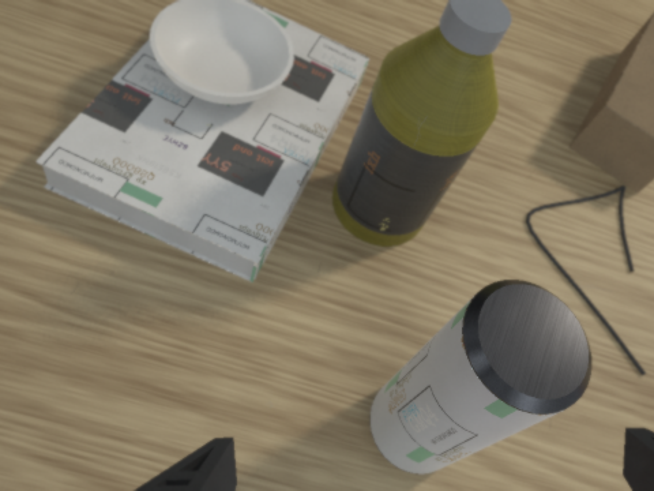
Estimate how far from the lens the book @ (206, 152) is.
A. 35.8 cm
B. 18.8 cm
A
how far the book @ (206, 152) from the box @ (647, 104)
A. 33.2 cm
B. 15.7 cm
A
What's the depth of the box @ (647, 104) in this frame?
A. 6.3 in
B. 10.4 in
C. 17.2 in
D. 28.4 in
C
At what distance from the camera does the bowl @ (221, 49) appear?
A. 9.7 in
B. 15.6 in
B
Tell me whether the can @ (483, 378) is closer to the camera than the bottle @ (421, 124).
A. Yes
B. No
A
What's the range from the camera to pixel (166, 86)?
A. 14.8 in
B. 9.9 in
A
